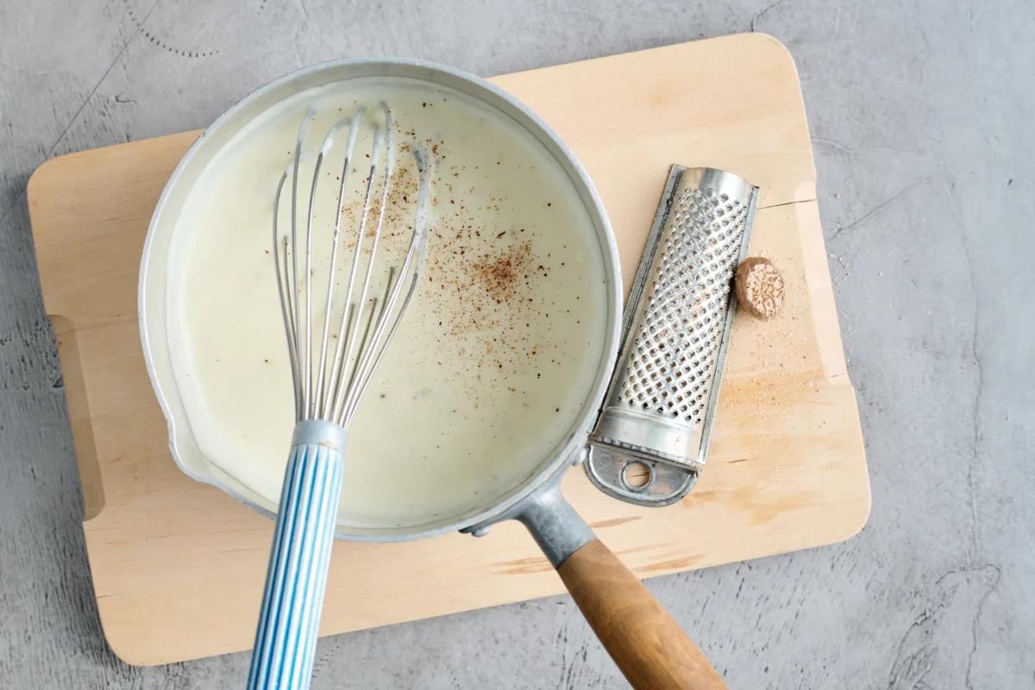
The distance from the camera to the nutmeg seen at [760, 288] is 47.1 cm.
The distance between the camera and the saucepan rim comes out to 43.9 cm.
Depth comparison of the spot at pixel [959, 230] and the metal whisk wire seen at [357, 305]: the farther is the spot at pixel [959, 230].
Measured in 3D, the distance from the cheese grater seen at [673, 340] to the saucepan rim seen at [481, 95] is 12.1 cm.
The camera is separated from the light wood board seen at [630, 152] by 48.4 cm.
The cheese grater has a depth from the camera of 47.3 cm.
